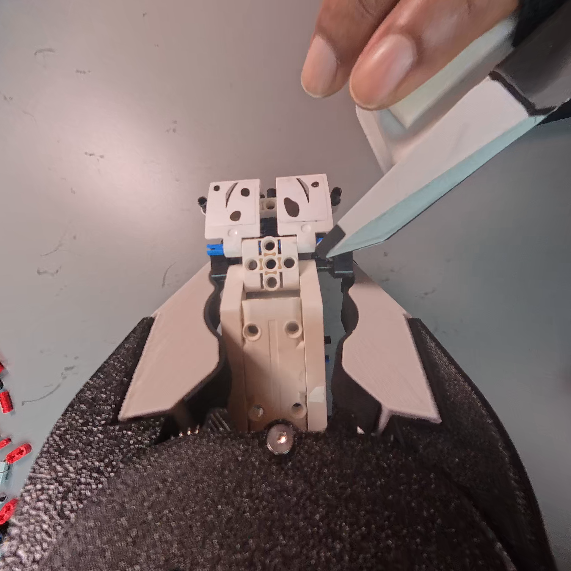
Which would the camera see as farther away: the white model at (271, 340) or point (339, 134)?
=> Point (339, 134)
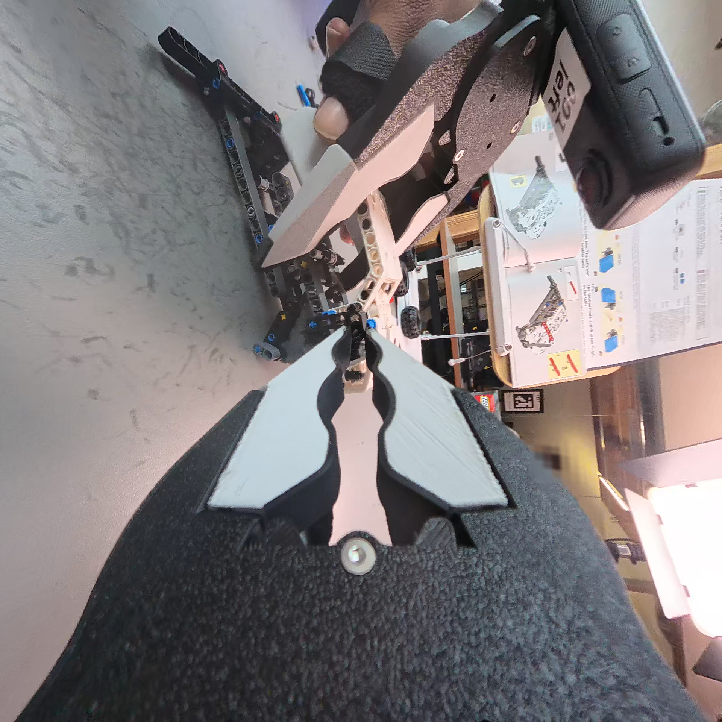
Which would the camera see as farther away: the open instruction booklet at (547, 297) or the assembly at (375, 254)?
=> The open instruction booklet
